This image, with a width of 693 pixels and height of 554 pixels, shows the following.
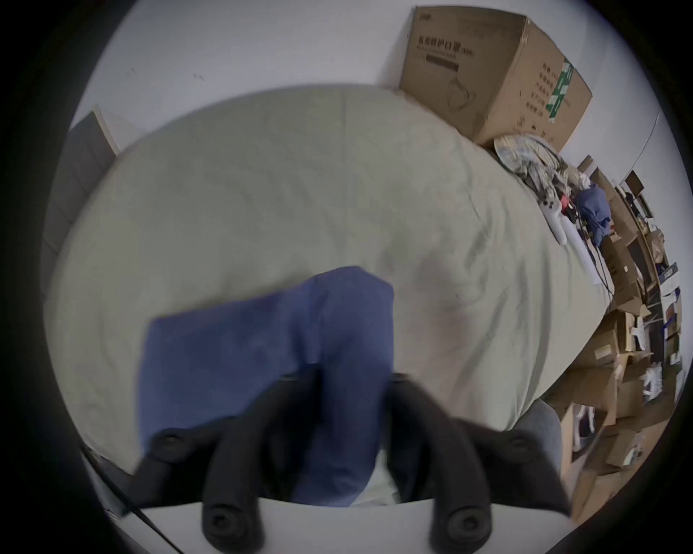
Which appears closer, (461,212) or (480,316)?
(480,316)

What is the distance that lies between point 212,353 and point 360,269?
0.574ft

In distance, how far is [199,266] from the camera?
0.206 metres

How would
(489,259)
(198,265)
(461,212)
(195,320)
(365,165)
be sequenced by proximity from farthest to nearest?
(365,165) > (461,212) > (489,259) > (198,265) > (195,320)

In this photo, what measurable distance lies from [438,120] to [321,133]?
1.435ft

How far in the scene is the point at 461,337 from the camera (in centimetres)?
19.4

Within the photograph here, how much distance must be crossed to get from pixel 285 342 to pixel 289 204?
18.0cm

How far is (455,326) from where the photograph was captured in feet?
0.654

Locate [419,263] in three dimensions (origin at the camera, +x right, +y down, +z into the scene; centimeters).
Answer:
(8.5, -1.6, 23.1)

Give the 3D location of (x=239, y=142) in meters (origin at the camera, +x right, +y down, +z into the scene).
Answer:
(-0.233, -0.293, 0.341)

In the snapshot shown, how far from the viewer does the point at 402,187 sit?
29.3cm

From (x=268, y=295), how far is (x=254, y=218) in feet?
0.384

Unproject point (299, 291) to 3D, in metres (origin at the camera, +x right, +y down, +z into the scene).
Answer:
(-0.045, 0.014, 0.189)

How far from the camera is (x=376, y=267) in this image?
22.4cm

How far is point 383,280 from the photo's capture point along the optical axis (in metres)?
0.217

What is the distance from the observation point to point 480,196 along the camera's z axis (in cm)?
31.2

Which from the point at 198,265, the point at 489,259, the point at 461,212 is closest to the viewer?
the point at 198,265

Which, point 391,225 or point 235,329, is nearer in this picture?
point 235,329

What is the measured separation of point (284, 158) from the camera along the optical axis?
12.16 inches

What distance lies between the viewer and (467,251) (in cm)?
24.8

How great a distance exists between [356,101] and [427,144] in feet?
1.053

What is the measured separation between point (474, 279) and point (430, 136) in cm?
40.7

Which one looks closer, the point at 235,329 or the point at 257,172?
the point at 235,329
